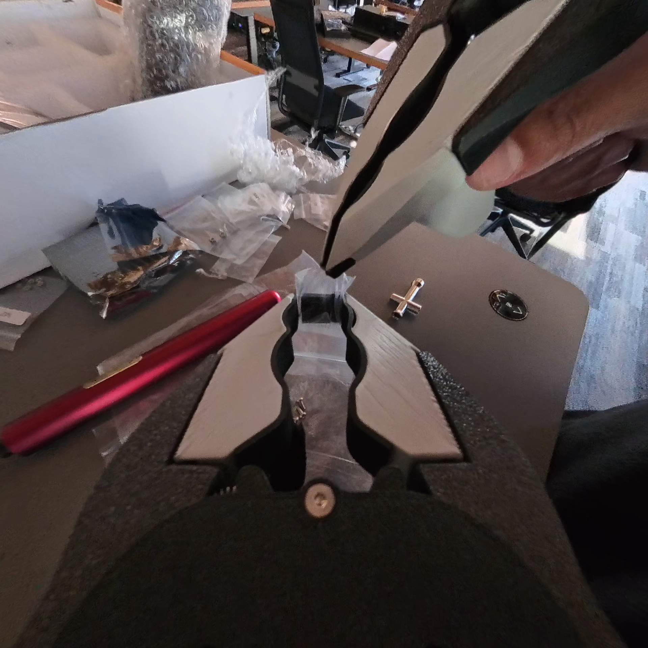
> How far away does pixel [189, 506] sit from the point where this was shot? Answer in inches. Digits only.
2.0
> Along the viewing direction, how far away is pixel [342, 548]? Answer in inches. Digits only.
1.8
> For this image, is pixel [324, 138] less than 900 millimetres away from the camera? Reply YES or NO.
NO.
